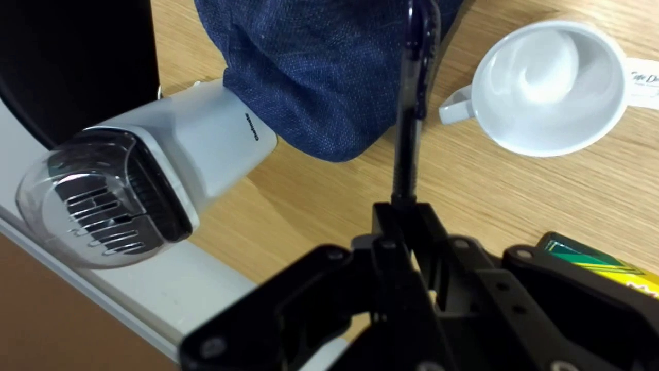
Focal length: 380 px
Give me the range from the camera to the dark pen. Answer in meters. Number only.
0.147
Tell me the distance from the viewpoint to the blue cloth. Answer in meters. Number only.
0.385
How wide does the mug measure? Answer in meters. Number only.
0.094
